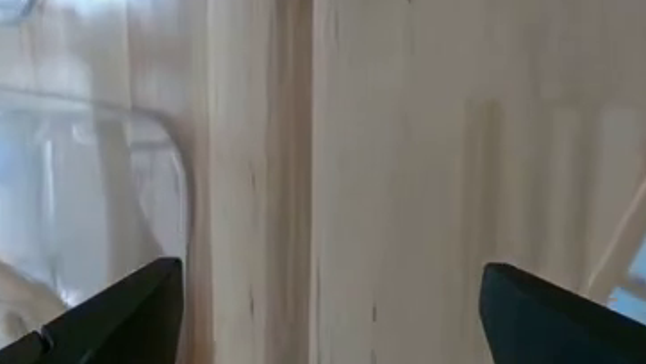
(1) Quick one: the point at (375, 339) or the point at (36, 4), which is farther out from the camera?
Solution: the point at (36, 4)
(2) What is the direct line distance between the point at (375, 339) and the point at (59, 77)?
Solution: 18.2 centimetres
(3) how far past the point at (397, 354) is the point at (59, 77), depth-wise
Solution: 8.0 centimetres
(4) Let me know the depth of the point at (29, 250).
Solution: 28.7 centimetres
